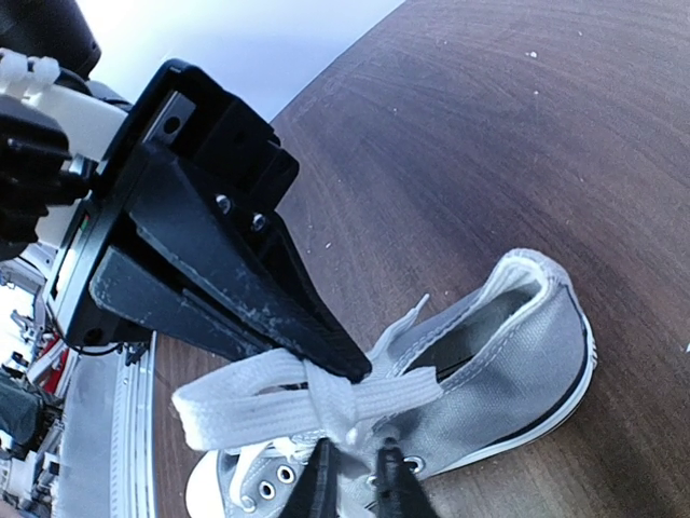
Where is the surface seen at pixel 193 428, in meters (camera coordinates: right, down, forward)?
(-0.032, 0.035, 0.064)

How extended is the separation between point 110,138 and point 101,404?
0.588m

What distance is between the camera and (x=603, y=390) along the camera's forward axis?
12.2cm

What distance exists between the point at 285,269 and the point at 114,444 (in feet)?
1.524

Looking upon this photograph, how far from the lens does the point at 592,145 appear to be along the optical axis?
7.01 inches

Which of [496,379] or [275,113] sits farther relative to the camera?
[275,113]

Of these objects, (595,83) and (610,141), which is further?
(595,83)

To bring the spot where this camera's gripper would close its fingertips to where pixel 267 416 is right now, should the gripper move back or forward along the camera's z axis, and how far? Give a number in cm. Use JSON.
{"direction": "back", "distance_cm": 2.1}

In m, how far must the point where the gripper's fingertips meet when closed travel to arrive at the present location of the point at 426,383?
0.028

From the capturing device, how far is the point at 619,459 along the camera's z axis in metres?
0.102

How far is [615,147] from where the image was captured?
0.548 ft

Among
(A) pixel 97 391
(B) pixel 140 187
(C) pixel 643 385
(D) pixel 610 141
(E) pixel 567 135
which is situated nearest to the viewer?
(B) pixel 140 187

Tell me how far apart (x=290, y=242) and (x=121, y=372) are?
0.507m

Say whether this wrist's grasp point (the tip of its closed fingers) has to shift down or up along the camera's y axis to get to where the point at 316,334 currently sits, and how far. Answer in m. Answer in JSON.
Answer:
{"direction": "up", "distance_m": 0.035}

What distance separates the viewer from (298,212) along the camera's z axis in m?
0.351

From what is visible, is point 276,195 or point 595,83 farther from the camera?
point 595,83

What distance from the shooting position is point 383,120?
338mm

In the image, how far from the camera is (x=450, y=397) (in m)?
0.115

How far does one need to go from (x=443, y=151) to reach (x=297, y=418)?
9.16 inches

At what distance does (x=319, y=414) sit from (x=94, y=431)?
616 mm

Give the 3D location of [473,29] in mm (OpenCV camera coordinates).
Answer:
(132, -243, 326)

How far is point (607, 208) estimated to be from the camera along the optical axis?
0.157 metres

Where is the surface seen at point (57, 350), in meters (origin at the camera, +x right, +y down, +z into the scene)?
(-0.748, 0.239, 0.706)

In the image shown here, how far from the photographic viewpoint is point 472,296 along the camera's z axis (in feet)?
0.398

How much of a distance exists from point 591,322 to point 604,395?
3.4cm

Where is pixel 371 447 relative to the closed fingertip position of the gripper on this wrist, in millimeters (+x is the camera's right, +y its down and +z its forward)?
(5, 10, 20)

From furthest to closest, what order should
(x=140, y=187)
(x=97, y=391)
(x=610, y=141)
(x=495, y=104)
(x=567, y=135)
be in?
(x=97, y=391) → (x=495, y=104) → (x=567, y=135) → (x=610, y=141) → (x=140, y=187)
